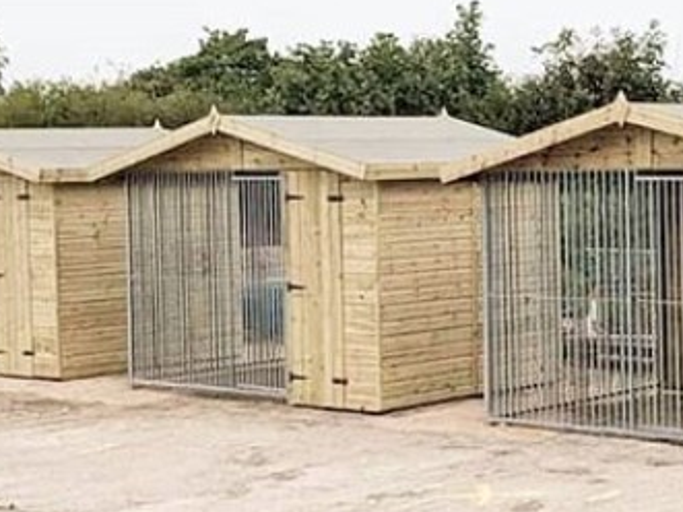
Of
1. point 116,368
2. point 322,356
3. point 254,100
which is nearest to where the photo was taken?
point 322,356

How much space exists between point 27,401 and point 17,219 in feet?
8.31

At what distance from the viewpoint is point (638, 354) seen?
14606 millimetres

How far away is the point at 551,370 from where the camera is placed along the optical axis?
15.5m

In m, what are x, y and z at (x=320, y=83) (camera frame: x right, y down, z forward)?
(-0.38, -3.20, 34.39)

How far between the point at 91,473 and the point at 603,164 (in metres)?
4.61

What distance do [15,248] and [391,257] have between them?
5.24m

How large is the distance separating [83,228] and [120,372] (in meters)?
1.60

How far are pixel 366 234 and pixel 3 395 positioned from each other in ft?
14.6

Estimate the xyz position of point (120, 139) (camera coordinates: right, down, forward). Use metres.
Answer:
(-2.56, -1.36, 21.71)

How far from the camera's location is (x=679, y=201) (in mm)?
13981

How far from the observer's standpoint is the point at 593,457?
13614mm

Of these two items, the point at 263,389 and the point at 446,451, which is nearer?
the point at 446,451

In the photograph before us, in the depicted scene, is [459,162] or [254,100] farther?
[254,100]

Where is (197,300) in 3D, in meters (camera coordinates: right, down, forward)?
(-1.40, 0.43, 18.09)

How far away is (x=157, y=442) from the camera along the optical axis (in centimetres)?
1512

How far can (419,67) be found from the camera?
33.8 metres

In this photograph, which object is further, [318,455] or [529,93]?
[529,93]

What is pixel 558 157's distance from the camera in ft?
48.7

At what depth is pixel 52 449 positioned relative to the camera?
1498 cm

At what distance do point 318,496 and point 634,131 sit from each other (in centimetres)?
396

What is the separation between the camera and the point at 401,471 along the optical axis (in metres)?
13.3

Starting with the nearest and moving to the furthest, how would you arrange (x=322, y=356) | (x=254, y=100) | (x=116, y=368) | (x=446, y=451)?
(x=446, y=451) < (x=322, y=356) < (x=116, y=368) < (x=254, y=100)
